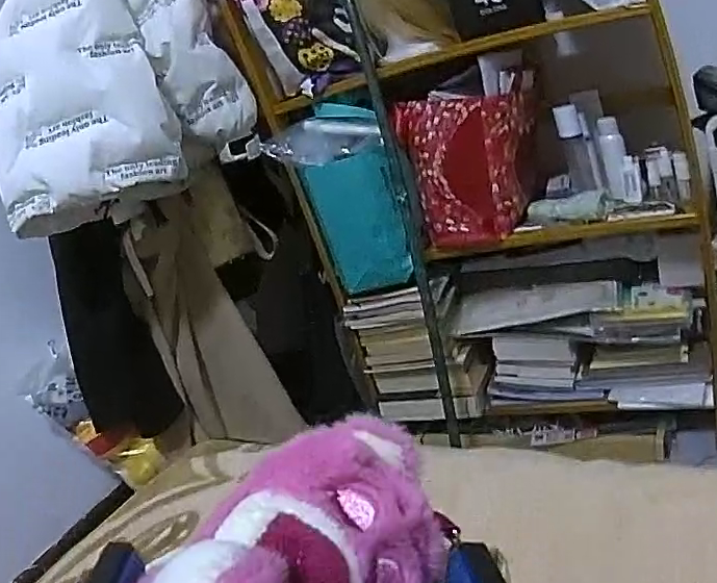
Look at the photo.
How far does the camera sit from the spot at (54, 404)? ~119.1 centimetres
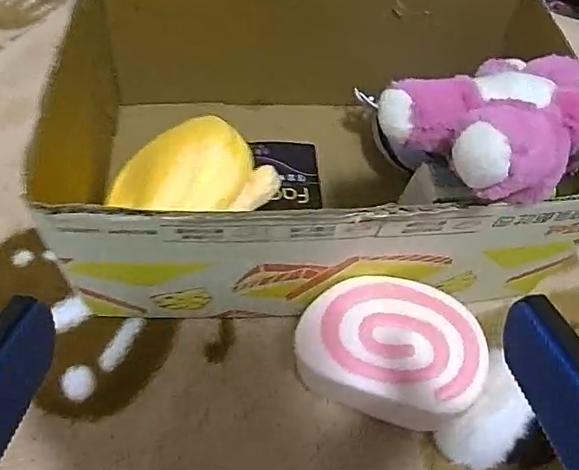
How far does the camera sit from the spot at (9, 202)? ~28.3 centimetres
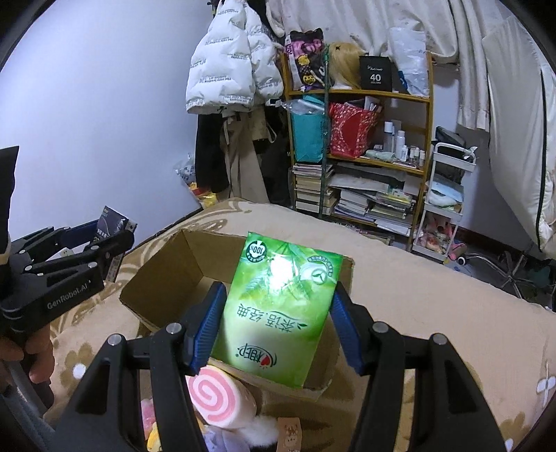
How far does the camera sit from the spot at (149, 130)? ~97.9 centimetres
